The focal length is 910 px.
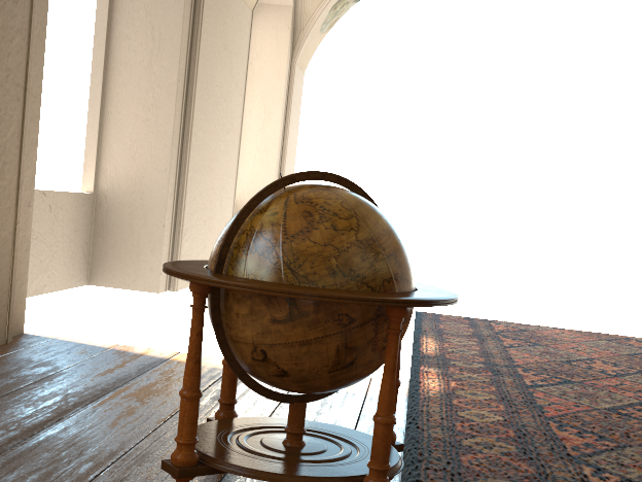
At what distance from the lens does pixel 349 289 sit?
3.54 meters

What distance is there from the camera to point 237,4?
13.5 m

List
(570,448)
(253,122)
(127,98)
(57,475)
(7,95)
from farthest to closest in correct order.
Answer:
(253,122), (127,98), (7,95), (570,448), (57,475)

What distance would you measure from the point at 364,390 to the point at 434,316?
5.33m

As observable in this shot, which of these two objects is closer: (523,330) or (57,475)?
(57,475)

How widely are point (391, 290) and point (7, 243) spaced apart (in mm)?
4088

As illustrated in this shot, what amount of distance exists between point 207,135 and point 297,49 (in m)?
7.30

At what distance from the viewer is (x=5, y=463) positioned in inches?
159

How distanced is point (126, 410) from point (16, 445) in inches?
37.9

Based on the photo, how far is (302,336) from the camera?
11.6 ft

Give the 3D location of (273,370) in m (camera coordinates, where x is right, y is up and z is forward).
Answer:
(-0.19, -0.52, 3.68)

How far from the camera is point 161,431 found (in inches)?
192

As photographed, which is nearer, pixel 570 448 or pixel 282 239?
pixel 282 239

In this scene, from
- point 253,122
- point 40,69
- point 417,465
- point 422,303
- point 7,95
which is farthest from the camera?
point 253,122

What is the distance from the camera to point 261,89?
18989 mm

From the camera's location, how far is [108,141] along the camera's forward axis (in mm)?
11266

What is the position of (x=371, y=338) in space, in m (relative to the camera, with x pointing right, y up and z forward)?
(0.20, -0.39, 3.64)

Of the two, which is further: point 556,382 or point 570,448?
point 556,382

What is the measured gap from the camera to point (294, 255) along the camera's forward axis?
354 centimetres

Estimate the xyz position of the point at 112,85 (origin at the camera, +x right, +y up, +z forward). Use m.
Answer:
(-2.54, 1.88, 11.25)

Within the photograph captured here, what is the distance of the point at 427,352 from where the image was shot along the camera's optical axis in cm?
855

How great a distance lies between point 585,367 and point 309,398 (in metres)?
5.39

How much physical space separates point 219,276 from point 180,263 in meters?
0.50
